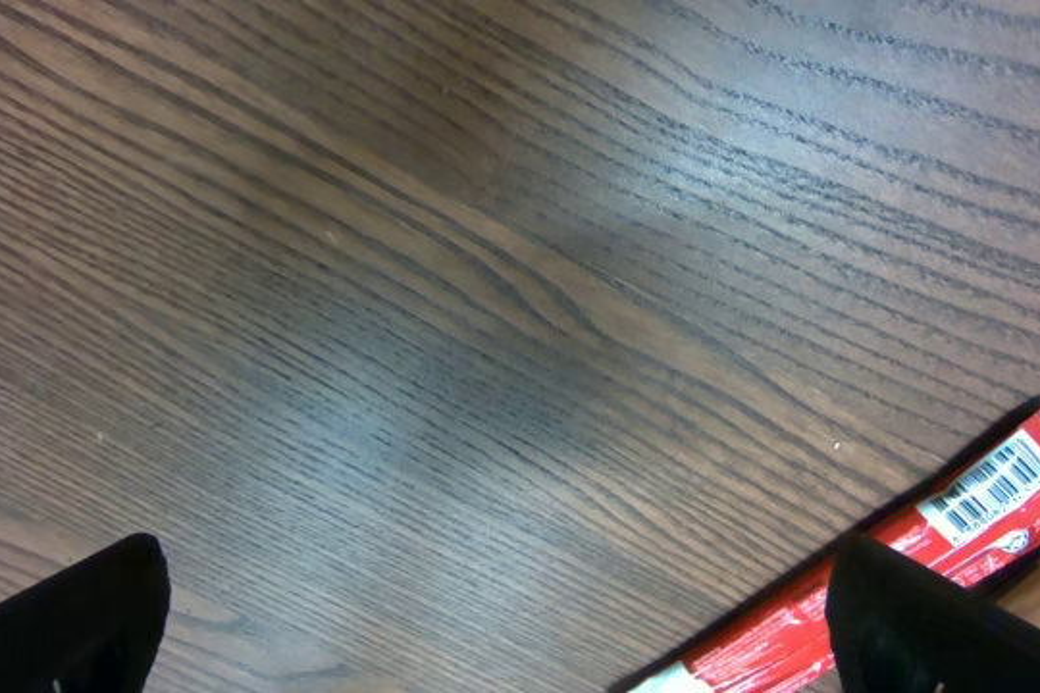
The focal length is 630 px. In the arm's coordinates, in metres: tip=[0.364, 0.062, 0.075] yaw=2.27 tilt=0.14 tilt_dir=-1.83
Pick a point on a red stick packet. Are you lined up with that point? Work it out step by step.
Red stick packet: pixel (948, 539)
Where the gripper would land: (508, 370)
Error right in the image ≈ 0.122 m
Error up in the image ≈ -0.041 m
Image right, in the arm's axes = (cos(yaw), sin(yaw)) = (cos(2.27), sin(2.27)) = (-0.644, 0.765)
Image up, in the arm's axes = (-sin(yaw), cos(yaw)) = (-0.765, -0.644)
Move = error right * image right + error up * image up = 0.122 * (-0.644, 0.765) + (-0.041) * (-0.765, -0.644) = (-0.047, 0.120) m
Target = tip + move = (0.364, 0.062) + (-0.047, 0.120) = (0.317, 0.182) m
Length of the move = sqrt((-0.047)^2 + 0.120^2) = 0.129 m
Lined up (within 0.02 m)? 0.129 >= 0.02, so no
